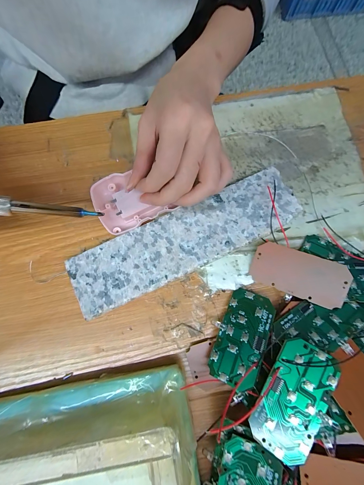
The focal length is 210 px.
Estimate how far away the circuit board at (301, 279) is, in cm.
17.9
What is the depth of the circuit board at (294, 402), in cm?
14.4
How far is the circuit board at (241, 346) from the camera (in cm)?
17.2
